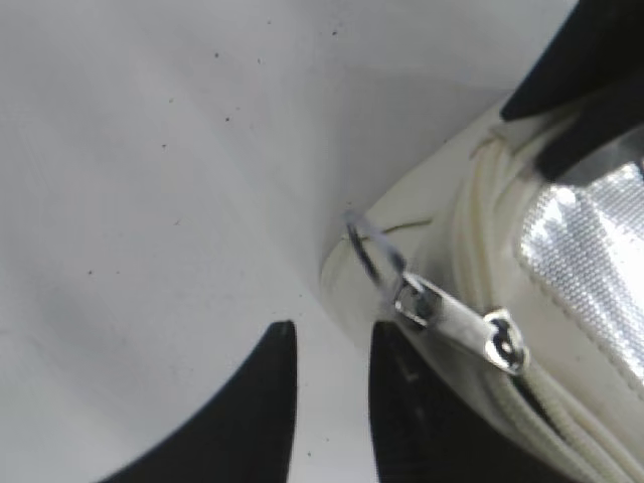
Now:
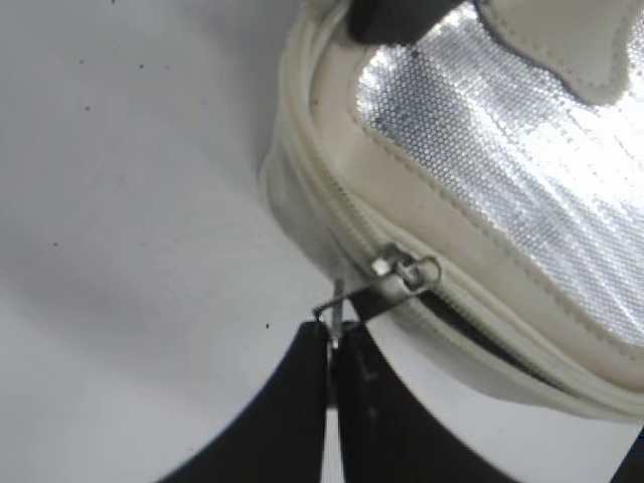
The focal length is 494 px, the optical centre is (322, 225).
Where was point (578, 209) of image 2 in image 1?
out of view
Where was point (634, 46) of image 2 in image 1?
out of view
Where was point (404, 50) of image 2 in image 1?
[576, 195]
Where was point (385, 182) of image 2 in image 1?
[546, 324]
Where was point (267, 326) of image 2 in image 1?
hidden
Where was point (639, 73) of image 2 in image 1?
out of view
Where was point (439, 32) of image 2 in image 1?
[610, 186]
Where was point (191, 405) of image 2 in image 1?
out of view
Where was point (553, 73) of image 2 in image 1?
out of view
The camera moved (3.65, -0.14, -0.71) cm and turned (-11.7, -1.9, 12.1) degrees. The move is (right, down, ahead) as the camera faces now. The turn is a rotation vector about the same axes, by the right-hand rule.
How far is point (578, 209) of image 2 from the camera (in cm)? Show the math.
Match in image 1: out of view, so can't triangulate
Depth ≈ 11.8 cm
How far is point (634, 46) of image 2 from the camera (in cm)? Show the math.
Match in image 1: out of view, so can't triangulate
Depth ≈ 12.0 cm
